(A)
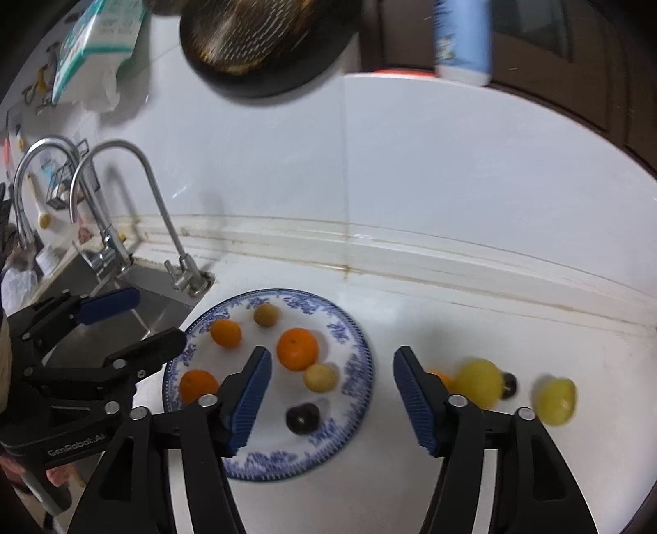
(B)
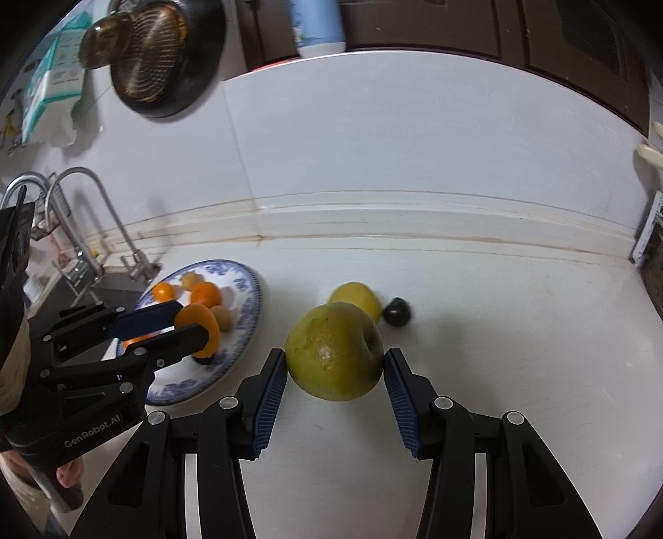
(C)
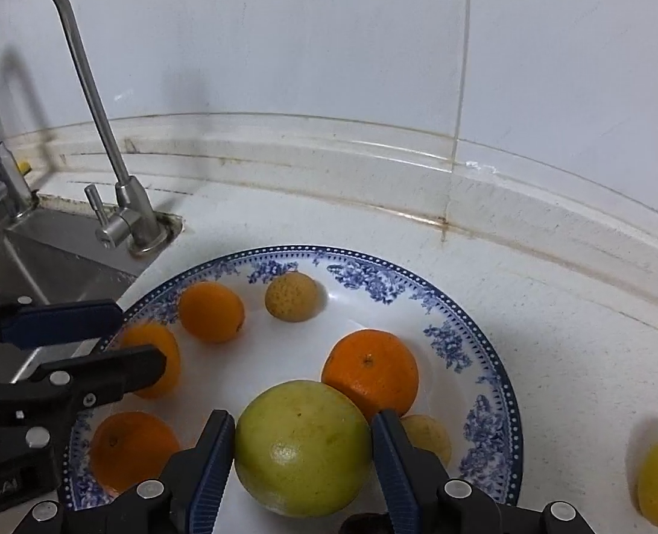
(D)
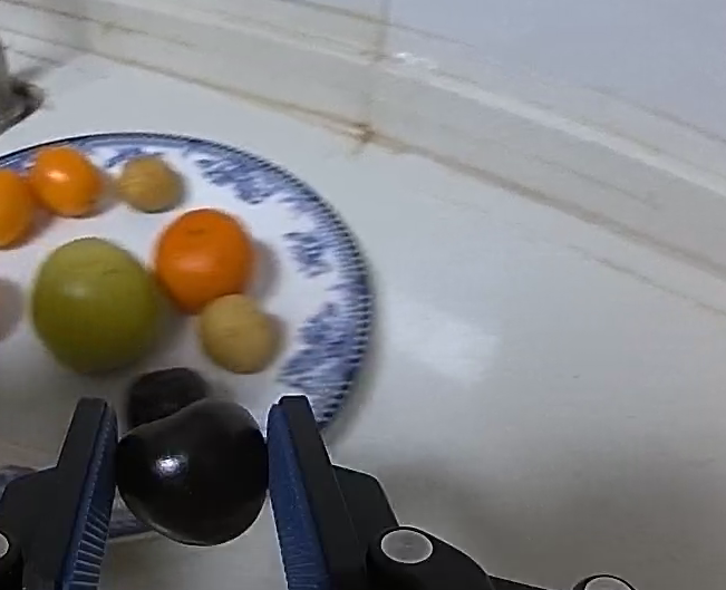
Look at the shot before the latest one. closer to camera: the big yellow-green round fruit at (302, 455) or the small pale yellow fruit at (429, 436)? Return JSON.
{"value": "big yellow-green round fruit"}
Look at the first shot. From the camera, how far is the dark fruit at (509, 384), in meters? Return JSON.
{"value_m": 0.181}
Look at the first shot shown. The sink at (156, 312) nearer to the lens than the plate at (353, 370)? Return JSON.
{"value": false}
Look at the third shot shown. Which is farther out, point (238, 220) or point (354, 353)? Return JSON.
{"value": "point (238, 220)"}
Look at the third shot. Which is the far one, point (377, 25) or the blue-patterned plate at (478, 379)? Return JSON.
{"value": "point (377, 25)"}
